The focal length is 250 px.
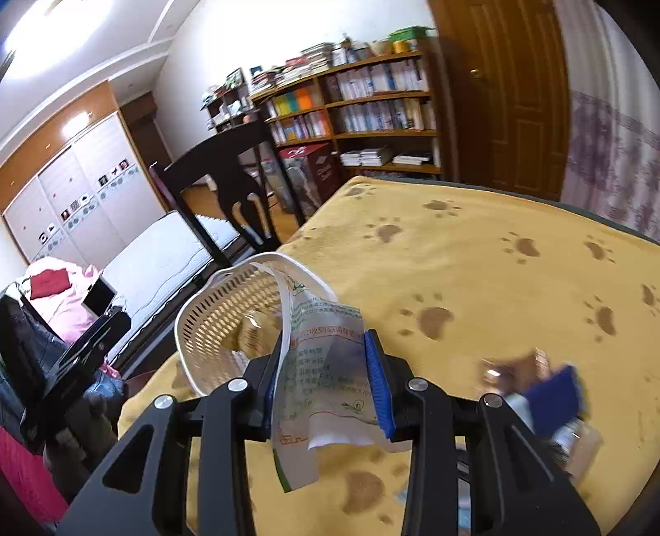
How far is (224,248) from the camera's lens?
1.307 metres

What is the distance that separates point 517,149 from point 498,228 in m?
1.410

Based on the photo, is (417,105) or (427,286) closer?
(427,286)

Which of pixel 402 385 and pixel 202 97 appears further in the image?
pixel 202 97

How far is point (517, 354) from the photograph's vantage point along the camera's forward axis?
0.202m

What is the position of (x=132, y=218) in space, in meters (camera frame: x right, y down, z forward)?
(-2.972, -0.803, 2.946)

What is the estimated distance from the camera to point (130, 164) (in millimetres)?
2693

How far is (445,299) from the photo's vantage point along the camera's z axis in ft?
0.927

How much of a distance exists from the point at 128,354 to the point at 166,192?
0.930 metres

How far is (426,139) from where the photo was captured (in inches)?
57.39

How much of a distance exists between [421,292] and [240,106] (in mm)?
2877

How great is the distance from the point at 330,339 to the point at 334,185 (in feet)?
6.461

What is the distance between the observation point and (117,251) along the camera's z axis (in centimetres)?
286.2

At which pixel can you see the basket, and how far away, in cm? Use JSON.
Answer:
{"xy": [215, 326], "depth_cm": 28.1}

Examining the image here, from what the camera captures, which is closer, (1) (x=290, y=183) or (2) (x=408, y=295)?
(2) (x=408, y=295)

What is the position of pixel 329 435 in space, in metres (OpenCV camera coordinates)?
(0.000, 0.077, 0.101)

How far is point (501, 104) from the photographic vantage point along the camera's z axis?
3.321ft

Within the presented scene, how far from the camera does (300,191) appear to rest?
1948mm
